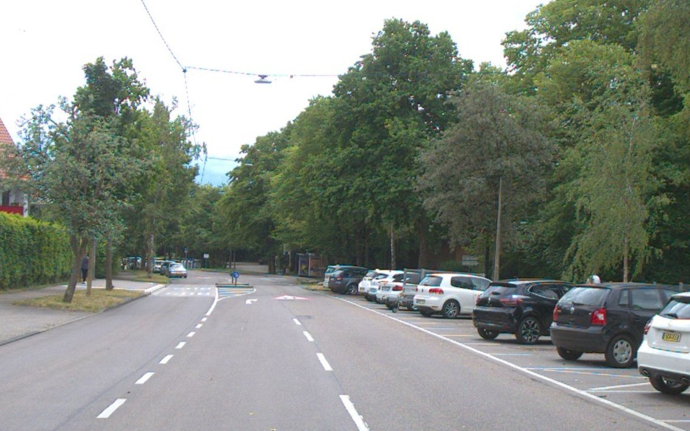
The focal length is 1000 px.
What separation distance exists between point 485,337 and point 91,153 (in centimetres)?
1366

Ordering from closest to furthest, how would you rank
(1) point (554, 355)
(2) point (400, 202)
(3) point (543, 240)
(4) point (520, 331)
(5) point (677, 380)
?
(5) point (677, 380)
(1) point (554, 355)
(4) point (520, 331)
(3) point (543, 240)
(2) point (400, 202)

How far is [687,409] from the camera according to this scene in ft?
38.7

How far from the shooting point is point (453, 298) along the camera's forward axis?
3406 cm

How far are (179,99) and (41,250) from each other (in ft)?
91.8

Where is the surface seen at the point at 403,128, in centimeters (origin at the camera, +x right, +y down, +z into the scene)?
(304, -433, 5285)

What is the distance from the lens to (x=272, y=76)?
31.4m

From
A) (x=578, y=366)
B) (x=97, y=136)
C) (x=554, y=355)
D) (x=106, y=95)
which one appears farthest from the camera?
(x=106, y=95)

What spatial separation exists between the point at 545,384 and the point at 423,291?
802 inches

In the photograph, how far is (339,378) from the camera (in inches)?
558

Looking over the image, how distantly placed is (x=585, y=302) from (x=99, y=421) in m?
10.8

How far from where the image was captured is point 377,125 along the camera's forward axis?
5463 cm

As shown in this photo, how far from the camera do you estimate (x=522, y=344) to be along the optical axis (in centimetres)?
2212

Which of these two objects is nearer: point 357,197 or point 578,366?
point 578,366

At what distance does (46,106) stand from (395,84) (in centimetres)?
3331

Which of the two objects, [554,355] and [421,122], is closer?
[554,355]

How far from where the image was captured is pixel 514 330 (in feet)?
74.3

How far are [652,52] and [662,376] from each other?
11.2 m

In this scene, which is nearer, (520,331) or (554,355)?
(554,355)

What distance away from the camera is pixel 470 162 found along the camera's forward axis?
42.8 metres

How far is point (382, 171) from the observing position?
53846 millimetres

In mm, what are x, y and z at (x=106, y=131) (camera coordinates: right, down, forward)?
(-7850, -2638, 32750)

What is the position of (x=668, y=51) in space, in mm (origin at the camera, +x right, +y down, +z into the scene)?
(7003, -3380, 22115)
